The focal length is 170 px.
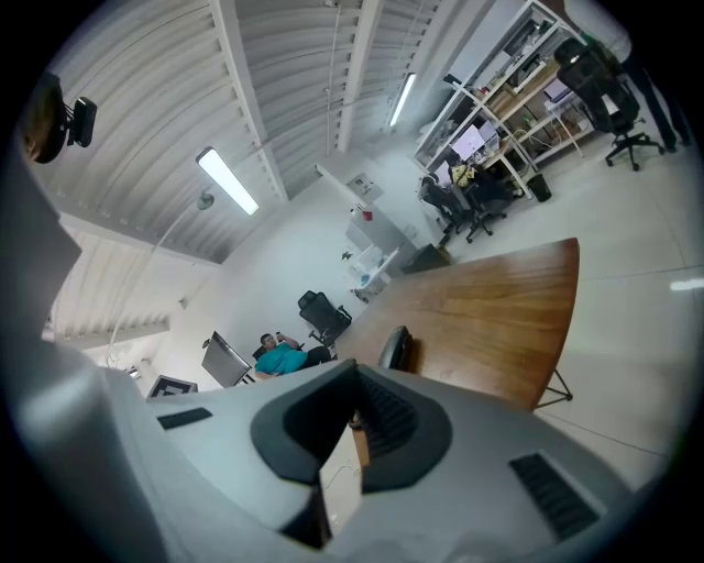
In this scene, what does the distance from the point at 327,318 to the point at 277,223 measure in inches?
66.91

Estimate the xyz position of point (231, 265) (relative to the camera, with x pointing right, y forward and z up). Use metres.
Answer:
(-1.969, 2.289, 0.215)

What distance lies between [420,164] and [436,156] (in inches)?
16.24

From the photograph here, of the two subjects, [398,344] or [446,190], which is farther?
[446,190]

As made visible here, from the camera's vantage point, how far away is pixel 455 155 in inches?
66.47

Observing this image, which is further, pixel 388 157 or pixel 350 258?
pixel 388 157

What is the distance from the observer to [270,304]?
234.1 cm

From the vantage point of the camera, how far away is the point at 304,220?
8.343 feet

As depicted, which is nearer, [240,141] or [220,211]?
[240,141]

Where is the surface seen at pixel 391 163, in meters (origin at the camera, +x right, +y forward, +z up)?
(0.697, 2.789, 2.240)

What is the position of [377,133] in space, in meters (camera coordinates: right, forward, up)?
(0.488, 2.851, 3.106)

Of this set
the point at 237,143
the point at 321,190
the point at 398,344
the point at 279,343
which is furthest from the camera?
the point at 321,190

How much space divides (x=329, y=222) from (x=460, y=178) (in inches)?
78.24

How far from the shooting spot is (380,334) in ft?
1.852

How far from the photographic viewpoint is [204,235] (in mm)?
1751

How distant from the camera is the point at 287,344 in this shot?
2043mm

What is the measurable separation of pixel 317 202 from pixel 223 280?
1.997 meters

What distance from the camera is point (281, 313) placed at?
2355 mm

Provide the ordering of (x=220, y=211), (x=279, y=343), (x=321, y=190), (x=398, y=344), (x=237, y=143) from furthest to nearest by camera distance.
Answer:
(x=321, y=190)
(x=279, y=343)
(x=220, y=211)
(x=237, y=143)
(x=398, y=344)

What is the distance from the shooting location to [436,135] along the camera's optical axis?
7.999ft

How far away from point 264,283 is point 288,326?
29.66 inches

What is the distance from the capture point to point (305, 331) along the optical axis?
238.6 centimetres

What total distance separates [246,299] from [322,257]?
4.458ft
